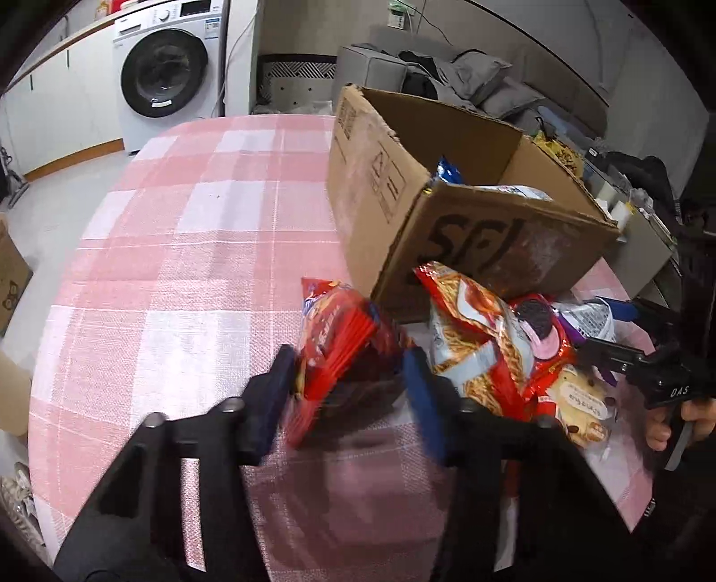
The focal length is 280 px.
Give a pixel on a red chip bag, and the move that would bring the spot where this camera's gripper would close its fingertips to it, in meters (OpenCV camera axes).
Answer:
(344, 344), offset (-0.002, -0.011, -0.029)

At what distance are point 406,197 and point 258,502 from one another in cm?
18.5

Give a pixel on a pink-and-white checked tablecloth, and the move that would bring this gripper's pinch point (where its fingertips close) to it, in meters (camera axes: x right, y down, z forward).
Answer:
[188, 251], offset (-0.148, -0.062, 0.091)

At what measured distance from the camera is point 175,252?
21.8 cm

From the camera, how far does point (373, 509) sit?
0.12m

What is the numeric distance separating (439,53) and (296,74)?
130.7cm

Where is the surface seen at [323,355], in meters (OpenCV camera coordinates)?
(-0.010, 0.029, 0.103)

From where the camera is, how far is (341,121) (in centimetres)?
23.6

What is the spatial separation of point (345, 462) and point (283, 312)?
0.377ft

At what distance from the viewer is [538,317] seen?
183 millimetres

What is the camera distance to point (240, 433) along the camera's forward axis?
0.216ft

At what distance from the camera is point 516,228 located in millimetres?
136

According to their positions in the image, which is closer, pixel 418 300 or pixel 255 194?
pixel 418 300

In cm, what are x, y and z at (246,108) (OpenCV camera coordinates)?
(-64.4, -107.1, 138.9)

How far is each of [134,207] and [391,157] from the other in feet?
0.99

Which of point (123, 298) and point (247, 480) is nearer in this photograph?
point (247, 480)

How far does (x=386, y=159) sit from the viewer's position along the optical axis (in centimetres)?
14.6

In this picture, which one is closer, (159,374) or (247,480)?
(247,480)

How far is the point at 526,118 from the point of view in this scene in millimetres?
1735
